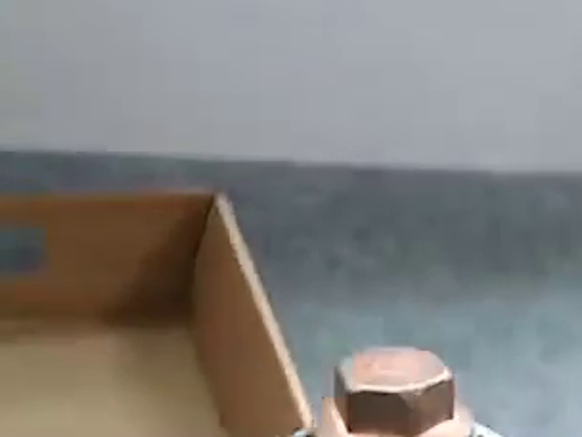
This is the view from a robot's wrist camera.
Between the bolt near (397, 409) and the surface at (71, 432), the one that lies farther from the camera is the surface at (71, 432).
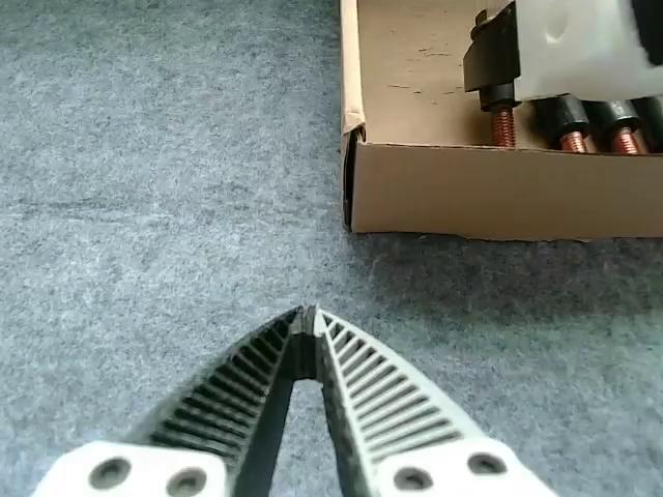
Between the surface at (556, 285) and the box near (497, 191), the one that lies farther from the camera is the surface at (556, 285).
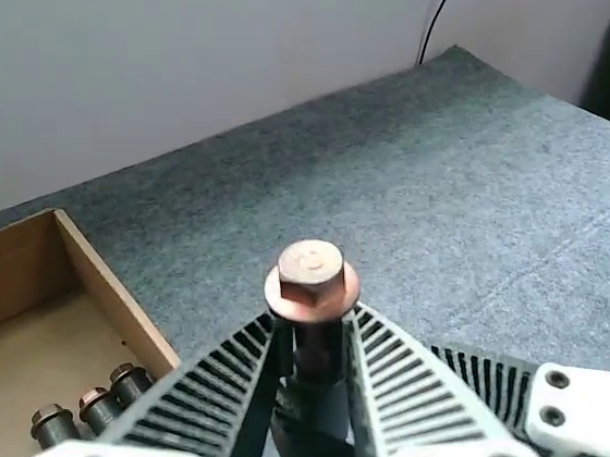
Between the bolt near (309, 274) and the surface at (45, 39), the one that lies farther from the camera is the surface at (45, 39).
